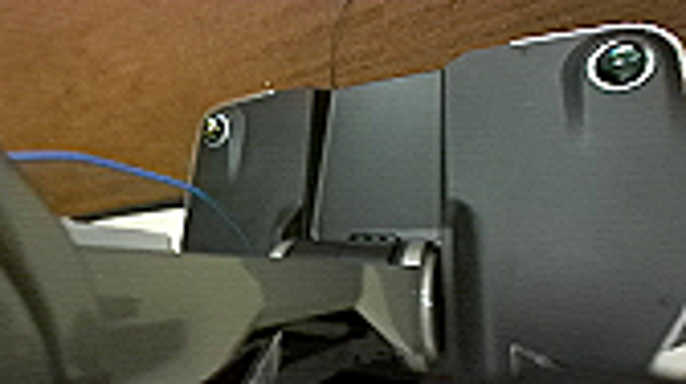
the spot at pixel (471,312) distance to camera:
0.379 m
the spot at pixel (487,308) distance to camera:
0.376 m
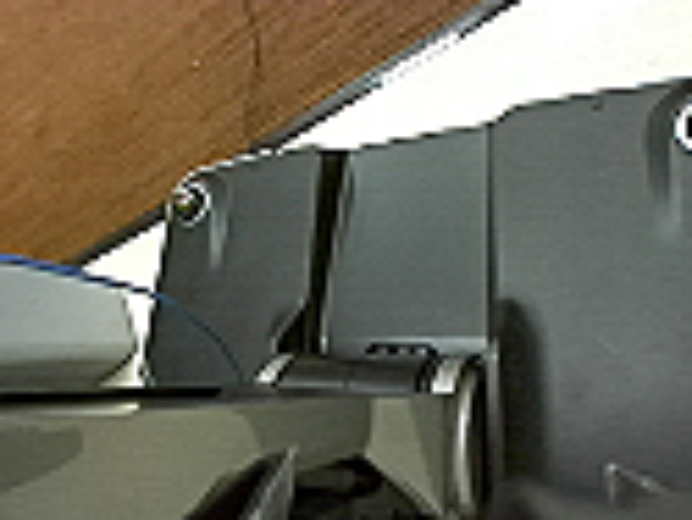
the spot at pixel (401,384) distance to camera:
0.352 m
the spot at pixel (617,251) distance to camera:
0.391 m
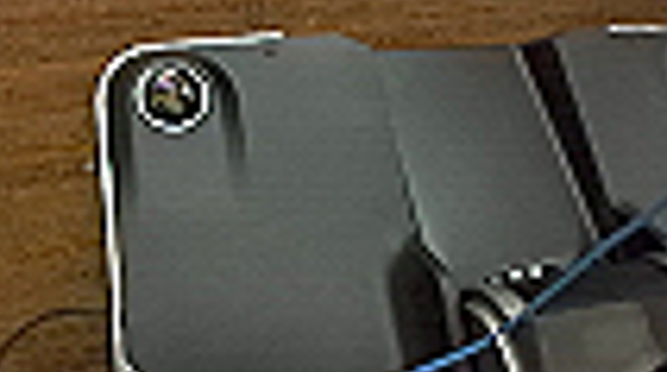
the spot at pixel (128,305) distance to camera:
0.402 m
the spot at pixel (424,312) distance to camera:
0.421 m
